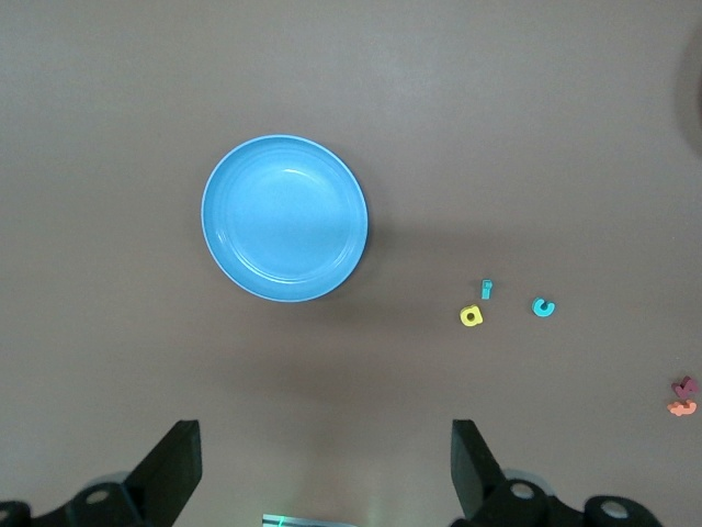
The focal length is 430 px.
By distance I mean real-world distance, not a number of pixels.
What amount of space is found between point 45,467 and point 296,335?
0.48 m

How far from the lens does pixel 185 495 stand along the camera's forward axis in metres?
0.14

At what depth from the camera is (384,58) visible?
0.46 metres

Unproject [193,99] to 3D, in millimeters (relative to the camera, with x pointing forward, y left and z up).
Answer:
(491, 187, 196)

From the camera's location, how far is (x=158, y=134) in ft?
1.66

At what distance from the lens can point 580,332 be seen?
537 mm

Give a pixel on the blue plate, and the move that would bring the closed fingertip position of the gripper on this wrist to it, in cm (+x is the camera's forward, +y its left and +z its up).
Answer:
[284,219], offset (35.5, 7.5, 12.2)

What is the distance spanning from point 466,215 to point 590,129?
0.16m

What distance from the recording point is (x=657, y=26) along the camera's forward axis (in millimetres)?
436

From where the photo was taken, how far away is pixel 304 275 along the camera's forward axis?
534 millimetres

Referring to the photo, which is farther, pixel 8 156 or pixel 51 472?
pixel 51 472

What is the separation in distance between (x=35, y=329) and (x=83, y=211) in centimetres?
19.9

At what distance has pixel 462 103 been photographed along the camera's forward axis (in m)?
0.47

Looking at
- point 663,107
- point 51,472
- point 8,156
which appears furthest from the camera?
point 51,472

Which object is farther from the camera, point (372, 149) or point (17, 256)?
point (17, 256)

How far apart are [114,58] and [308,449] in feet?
1.85

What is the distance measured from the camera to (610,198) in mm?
488

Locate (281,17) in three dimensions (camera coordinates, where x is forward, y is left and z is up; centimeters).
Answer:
(46.0, 8.0, 27.4)
